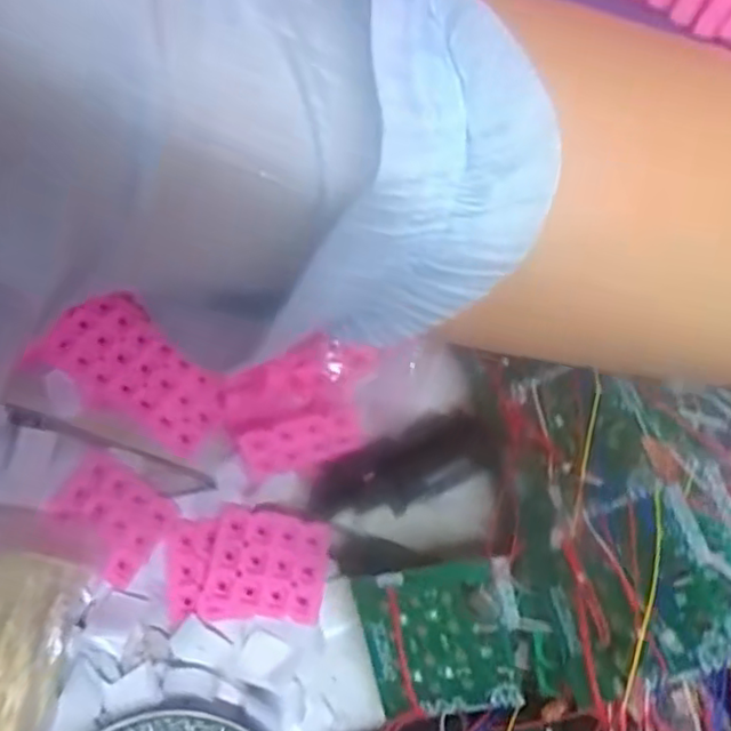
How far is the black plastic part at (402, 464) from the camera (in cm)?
38.1
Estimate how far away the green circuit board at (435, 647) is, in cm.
34.4
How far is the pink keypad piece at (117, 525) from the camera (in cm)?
38.5
